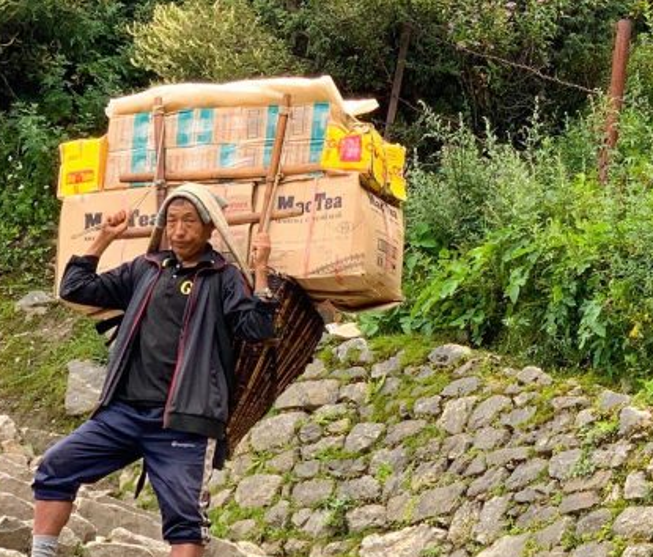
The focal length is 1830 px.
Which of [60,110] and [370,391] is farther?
[60,110]

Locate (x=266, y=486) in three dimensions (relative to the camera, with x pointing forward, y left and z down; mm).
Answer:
(12933, 408, 1447)

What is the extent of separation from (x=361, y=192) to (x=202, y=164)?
33.7 inches

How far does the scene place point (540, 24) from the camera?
15671mm

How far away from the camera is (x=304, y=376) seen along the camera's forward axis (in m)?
13.5

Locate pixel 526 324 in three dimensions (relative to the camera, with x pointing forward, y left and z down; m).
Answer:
(12.79, -1.40, 0.33)

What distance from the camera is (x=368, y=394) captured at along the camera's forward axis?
517 inches

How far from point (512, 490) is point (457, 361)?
1524 mm

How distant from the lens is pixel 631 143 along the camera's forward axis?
14.0 m

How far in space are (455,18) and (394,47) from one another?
75 cm

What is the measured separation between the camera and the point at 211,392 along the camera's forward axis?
7.60 m

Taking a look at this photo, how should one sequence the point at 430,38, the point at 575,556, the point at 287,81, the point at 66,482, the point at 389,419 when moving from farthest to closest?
the point at 430,38 > the point at 389,419 > the point at 575,556 > the point at 287,81 > the point at 66,482

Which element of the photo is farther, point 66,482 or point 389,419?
point 389,419

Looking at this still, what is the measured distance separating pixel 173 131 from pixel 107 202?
1.57 feet

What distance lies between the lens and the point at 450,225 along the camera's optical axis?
13940 millimetres

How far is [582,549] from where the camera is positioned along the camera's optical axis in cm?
1080

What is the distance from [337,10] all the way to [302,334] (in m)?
7.70

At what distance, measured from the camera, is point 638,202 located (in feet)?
40.8

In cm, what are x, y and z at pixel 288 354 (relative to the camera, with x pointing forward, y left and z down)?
(872, 17, 36)

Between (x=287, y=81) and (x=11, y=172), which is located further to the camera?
(x=11, y=172)

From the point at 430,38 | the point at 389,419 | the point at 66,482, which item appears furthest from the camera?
the point at 430,38

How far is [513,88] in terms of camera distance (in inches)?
636

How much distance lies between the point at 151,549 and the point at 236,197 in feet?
5.50
